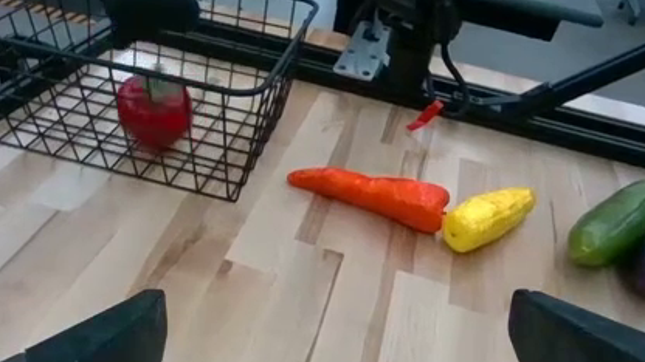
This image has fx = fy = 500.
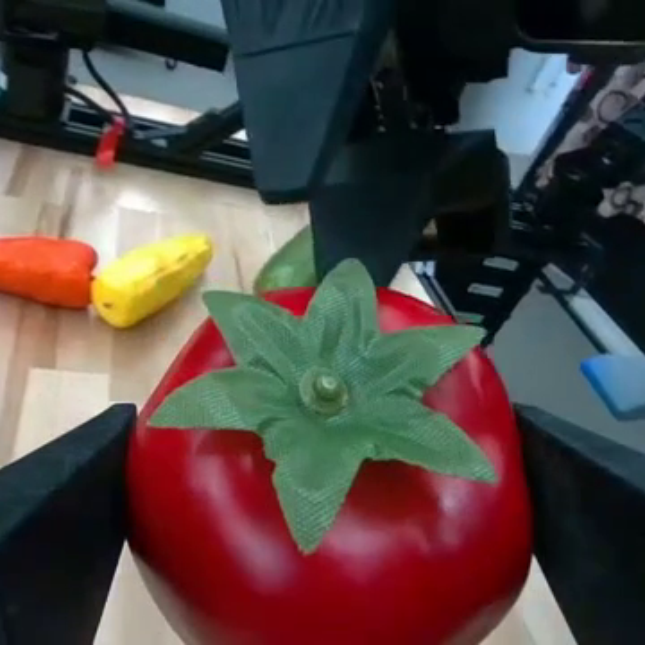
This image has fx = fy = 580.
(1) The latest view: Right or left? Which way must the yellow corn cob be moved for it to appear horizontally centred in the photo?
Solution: Right.
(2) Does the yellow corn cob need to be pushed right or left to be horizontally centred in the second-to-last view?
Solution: Left.
